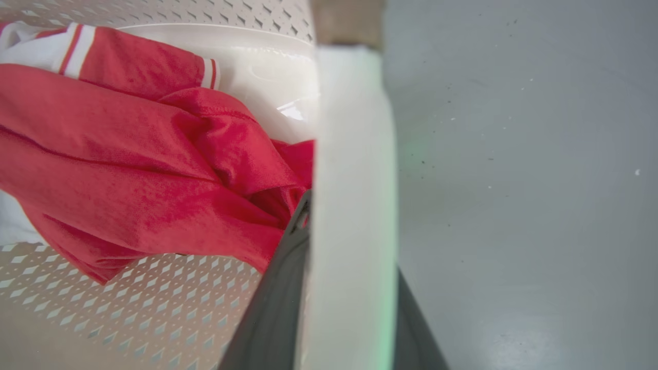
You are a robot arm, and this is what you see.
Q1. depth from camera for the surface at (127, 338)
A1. 168 mm

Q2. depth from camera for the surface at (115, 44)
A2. 154 mm

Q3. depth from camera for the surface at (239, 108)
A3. 184 mm

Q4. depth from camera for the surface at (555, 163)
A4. 166 mm

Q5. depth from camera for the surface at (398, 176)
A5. 193 mm

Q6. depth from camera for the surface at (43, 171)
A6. 140 mm

